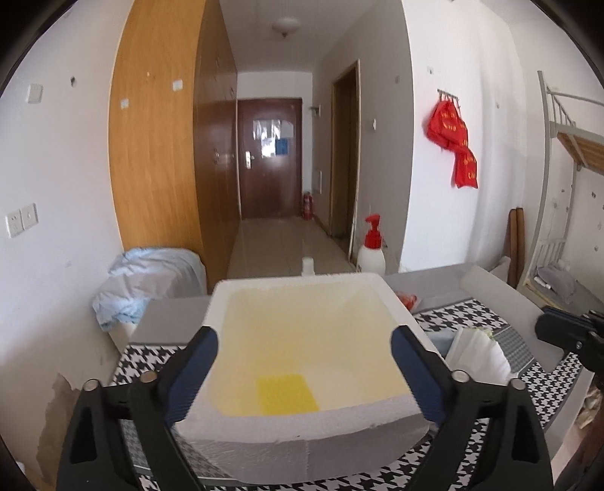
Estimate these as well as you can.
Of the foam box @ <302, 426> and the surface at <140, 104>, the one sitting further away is the surface at <140, 104>.
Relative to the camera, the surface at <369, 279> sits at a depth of 246 millimetres.
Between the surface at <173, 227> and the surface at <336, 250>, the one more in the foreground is the surface at <173, 227>.
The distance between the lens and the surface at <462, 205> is 1393 millimetres.
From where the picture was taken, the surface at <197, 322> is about 411 millimetres away.
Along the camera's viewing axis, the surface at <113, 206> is 1043 millimetres out.
